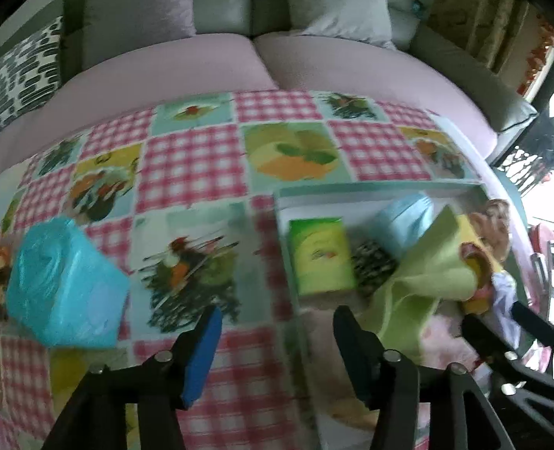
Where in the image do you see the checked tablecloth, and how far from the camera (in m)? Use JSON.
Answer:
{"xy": [192, 165], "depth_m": 0.252}

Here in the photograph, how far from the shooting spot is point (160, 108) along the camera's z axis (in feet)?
1.02

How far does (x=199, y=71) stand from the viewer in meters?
0.41

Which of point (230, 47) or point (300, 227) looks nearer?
point (300, 227)

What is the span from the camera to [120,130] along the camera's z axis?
0.927 feet

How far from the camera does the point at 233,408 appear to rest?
138mm

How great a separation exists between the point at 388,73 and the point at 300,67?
24.5cm

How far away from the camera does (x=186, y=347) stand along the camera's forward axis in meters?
0.08

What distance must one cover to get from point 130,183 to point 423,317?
31.3 cm

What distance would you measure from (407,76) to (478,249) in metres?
0.59

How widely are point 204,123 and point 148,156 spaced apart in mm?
86

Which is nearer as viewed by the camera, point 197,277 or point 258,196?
point 197,277

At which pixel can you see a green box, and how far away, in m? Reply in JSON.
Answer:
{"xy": [321, 254], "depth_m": 0.178}

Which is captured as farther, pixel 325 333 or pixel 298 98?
pixel 298 98

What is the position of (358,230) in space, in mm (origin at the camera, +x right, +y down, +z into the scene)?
(77, 5, 218)

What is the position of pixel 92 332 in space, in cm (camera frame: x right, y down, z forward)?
(-13.0, 7.1, 11.6)

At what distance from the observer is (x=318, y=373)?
135 millimetres

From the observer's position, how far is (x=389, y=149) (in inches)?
11.62

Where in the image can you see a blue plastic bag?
(63,285)

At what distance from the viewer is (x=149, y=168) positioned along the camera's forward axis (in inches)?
9.74

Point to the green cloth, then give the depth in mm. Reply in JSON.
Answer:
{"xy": [423, 278], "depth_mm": 130}
